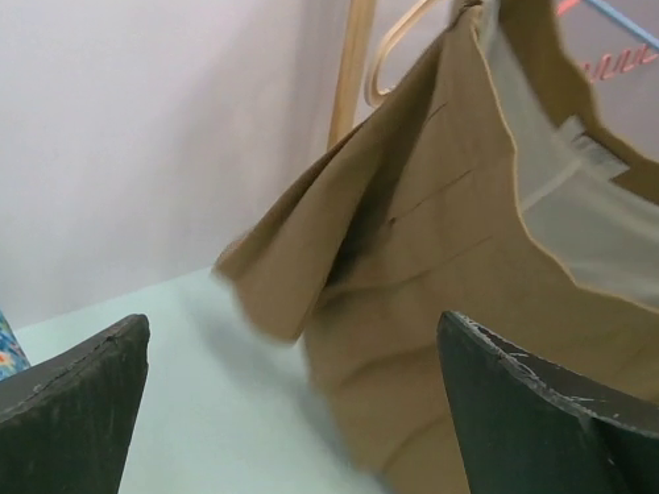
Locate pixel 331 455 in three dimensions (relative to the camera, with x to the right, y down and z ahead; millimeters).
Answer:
(2, 249, 608)

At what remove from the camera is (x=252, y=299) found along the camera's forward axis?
492 mm

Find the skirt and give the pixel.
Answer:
(467, 273)

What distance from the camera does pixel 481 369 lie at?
4.55 inches

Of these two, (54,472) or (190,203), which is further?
(190,203)

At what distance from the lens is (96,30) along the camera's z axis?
550 mm

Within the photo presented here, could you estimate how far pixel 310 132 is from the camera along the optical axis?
2.712ft

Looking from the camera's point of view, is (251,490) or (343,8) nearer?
(251,490)

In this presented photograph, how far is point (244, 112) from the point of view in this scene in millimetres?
727

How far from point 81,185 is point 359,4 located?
414mm

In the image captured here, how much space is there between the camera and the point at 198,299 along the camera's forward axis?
78.5 cm

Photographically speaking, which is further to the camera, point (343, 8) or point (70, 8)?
point (343, 8)

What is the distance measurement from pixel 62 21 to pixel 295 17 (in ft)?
0.980

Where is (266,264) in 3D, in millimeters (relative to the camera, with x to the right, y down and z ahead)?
(-58, 15, 467)

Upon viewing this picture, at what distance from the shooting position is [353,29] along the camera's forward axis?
0.659 metres

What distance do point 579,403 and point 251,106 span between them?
700mm

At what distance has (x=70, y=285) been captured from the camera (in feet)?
2.315

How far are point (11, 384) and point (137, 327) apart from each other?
48mm
